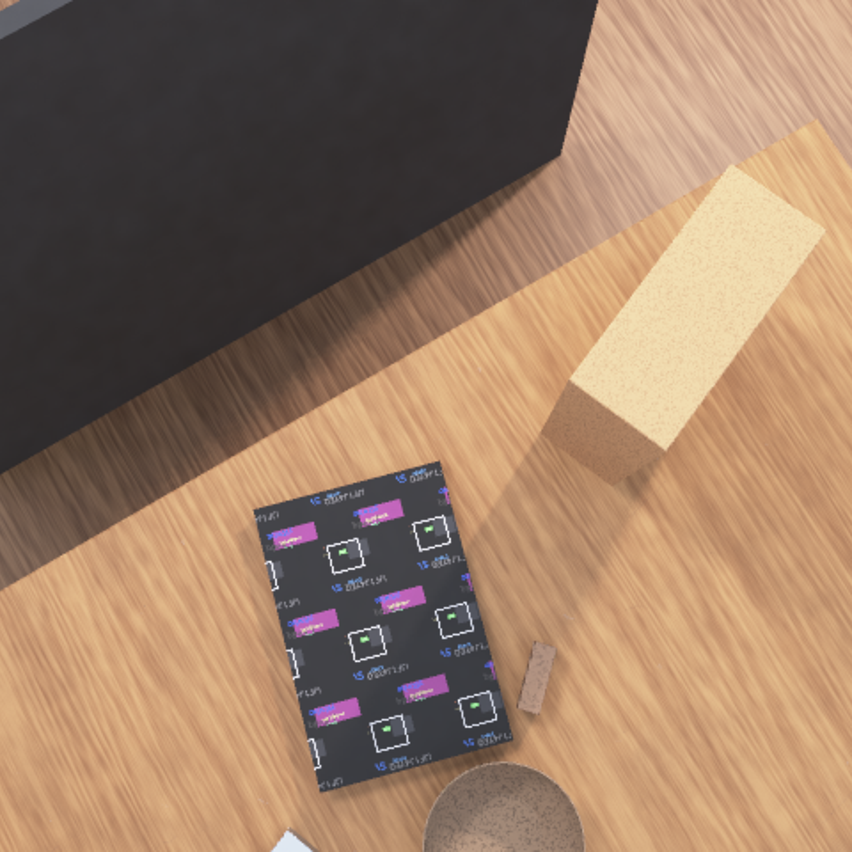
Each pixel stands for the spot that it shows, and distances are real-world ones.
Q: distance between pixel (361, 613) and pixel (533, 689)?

155 mm

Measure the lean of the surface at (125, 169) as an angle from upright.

0°

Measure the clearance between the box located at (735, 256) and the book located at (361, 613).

90 mm

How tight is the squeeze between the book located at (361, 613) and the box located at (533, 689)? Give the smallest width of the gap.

9 mm

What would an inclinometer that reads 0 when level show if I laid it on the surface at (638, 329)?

0°

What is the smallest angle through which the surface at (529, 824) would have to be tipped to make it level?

1°

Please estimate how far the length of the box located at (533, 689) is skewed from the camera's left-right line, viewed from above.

74°

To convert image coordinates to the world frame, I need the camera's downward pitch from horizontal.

81°

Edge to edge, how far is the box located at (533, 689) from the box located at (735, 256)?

144 mm

